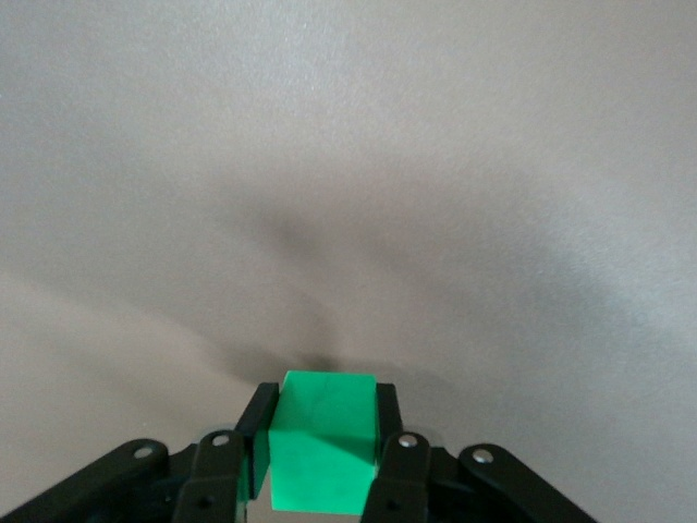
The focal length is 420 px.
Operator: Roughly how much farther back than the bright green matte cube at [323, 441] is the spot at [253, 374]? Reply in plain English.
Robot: That's about 2.4 inches.
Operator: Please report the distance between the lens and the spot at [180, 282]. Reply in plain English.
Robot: Estimated at 7.1 inches.
